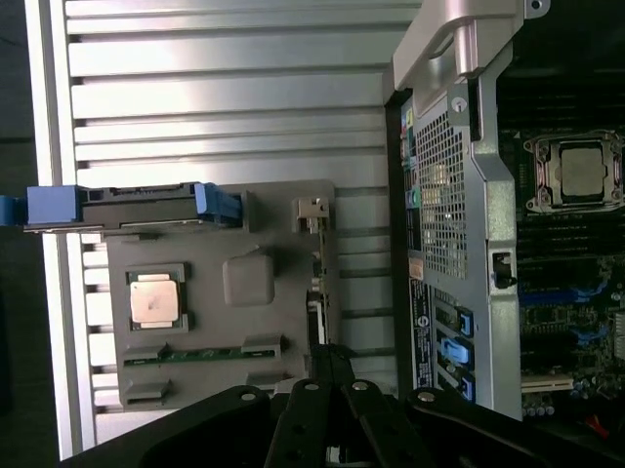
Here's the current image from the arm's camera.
[request] Taking 20 cm as the threshold, is the point at (325,87) beyond it from the camera? (yes/no)
[reply] Yes.
[request] What is the depth value of the point at (145,96)? A rough figure will do.
[reply] Approx. 37 cm.
[request] I want to know how far the point at (547,131) is from the camera. A rough figure will do.
[reply] Approx. 36 cm.
[request] Depth estimate for the point at (29,438), please. A rough figure will do.
[reply] Approx. 120 cm.
[request] Find the depth of the point at (281,159). A rough figure will do.
[reply] Approx. 37 cm.
[request] Where along the depth axis is the point at (595,393), counting from the camera? A rough figure will do.
[reply] Approx. 37 cm.
